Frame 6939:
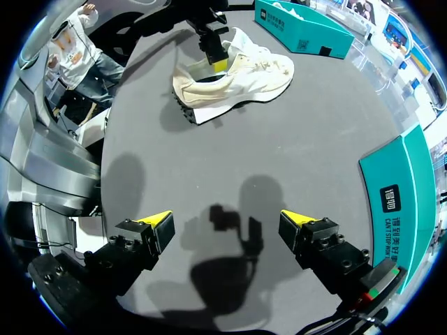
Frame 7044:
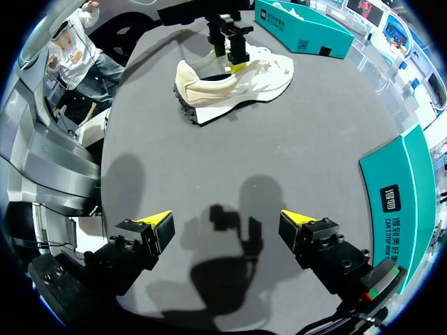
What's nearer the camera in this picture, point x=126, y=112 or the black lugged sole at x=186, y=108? The black lugged sole at x=186, y=108.
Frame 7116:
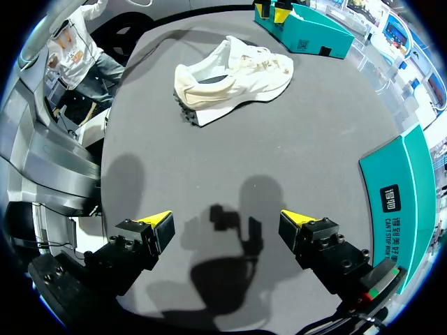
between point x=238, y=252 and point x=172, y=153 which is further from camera Point x=172, y=153.
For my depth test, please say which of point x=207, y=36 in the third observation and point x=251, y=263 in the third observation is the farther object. Point x=207, y=36 in the third observation.
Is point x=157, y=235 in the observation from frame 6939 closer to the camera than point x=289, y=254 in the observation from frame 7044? Yep.
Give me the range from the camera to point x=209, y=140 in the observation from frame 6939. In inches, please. 11.1 in.
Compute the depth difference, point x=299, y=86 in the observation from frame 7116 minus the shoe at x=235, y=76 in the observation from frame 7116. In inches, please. 3.6 in.
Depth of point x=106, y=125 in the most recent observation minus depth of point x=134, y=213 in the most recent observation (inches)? 13.9 in.
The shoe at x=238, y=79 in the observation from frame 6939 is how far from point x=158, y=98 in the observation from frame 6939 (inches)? 8.6 in.
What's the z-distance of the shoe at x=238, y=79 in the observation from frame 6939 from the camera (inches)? 9.1 in.
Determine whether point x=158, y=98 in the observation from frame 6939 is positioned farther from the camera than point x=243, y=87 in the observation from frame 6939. Yep.
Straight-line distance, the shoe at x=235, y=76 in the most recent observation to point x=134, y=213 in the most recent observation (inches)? 12.6 in.
